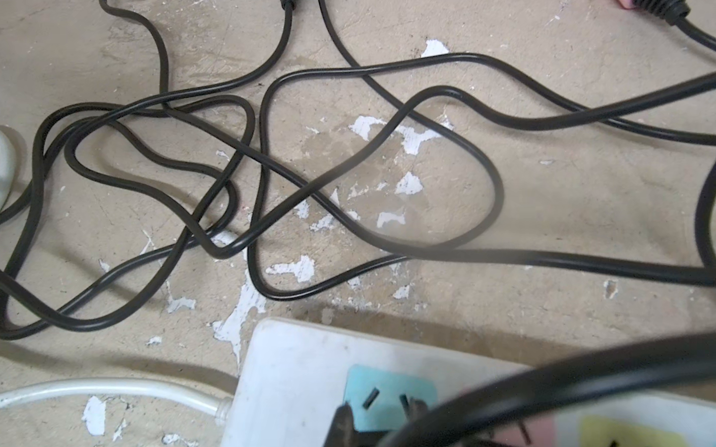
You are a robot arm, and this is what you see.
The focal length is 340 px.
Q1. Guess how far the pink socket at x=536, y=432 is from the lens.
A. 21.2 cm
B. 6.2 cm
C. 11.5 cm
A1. C. 11.5 cm

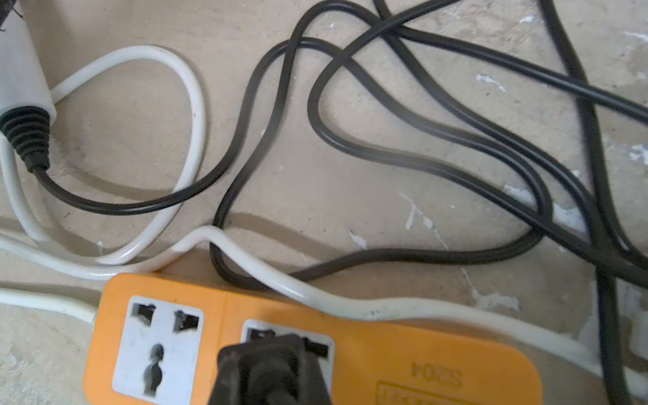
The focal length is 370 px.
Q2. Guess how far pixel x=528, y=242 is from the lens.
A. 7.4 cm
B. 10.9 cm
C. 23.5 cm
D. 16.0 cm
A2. D. 16.0 cm

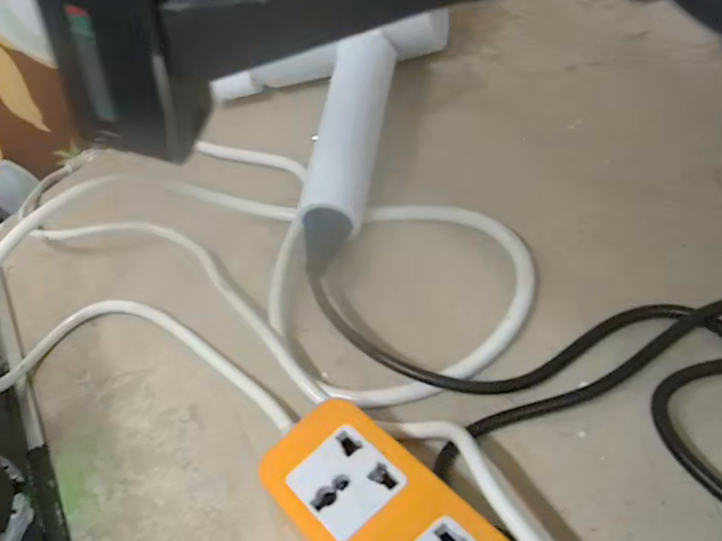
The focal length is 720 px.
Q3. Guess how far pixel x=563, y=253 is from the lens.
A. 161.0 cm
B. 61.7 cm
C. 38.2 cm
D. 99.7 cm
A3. C. 38.2 cm

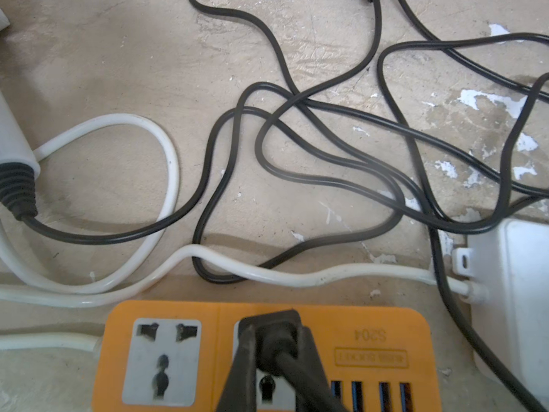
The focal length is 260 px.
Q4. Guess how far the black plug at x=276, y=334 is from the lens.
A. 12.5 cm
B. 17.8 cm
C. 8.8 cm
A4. C. 8.8 cm

